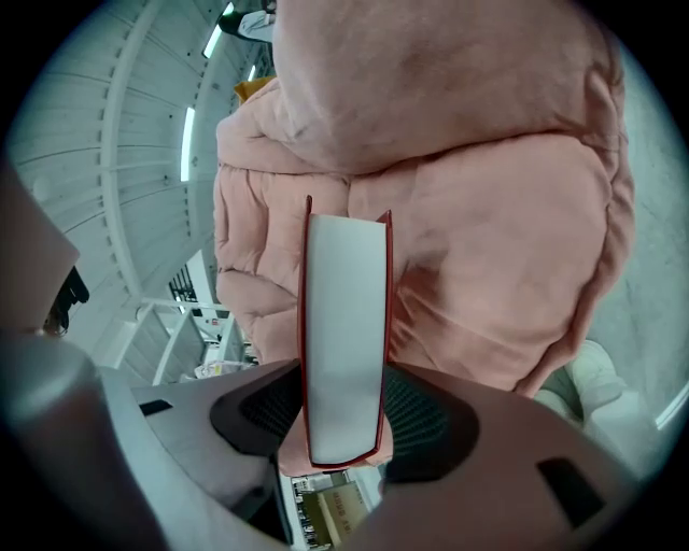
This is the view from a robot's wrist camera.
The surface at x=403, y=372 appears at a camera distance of 78 mm.
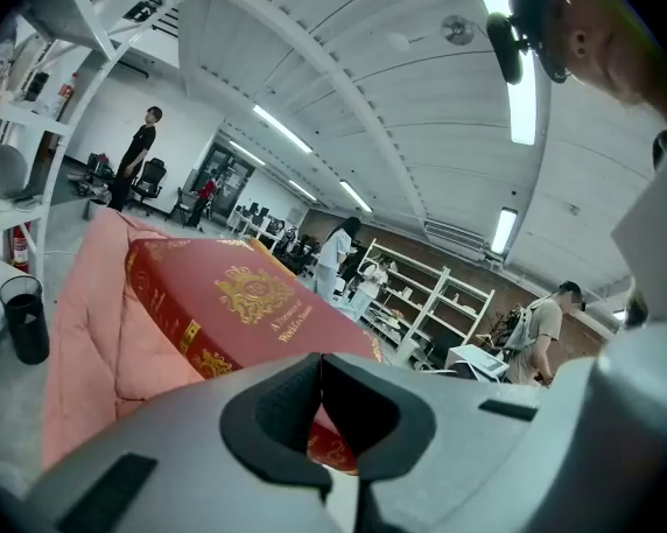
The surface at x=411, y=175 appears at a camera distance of 2771 mm.
